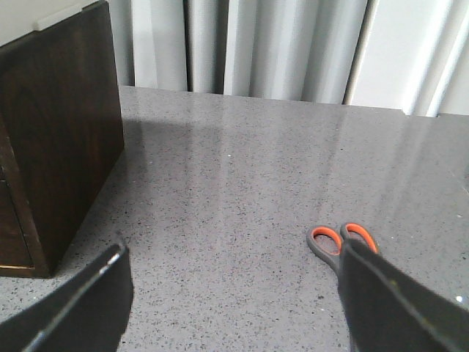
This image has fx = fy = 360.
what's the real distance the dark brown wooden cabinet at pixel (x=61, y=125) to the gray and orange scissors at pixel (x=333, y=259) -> 299 mm
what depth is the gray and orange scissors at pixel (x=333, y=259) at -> 378 mm
